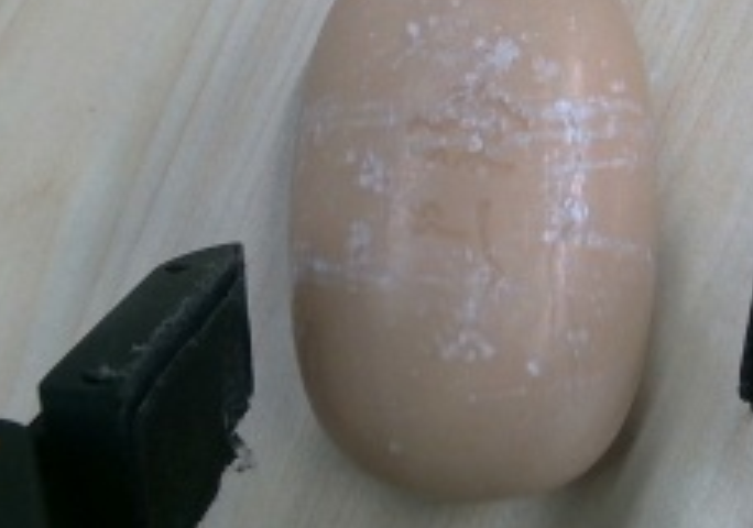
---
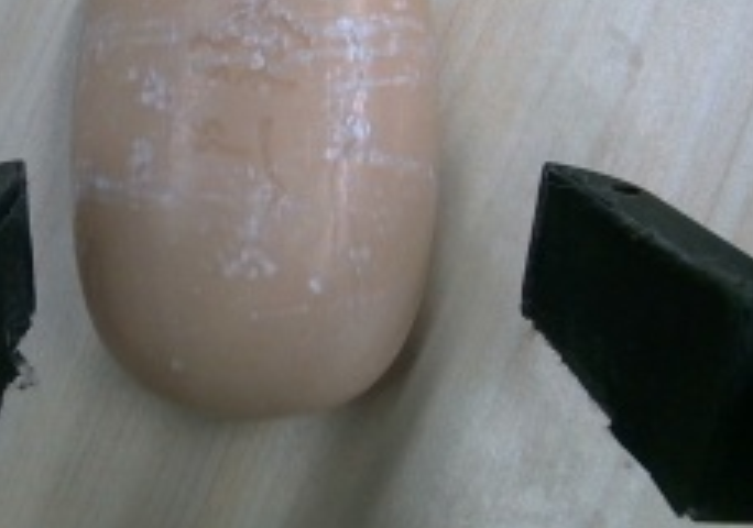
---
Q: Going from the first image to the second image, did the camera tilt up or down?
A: Down.
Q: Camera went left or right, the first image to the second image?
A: Right.
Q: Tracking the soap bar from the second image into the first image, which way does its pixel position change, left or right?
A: Right.
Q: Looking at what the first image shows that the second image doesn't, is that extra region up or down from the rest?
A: Up.
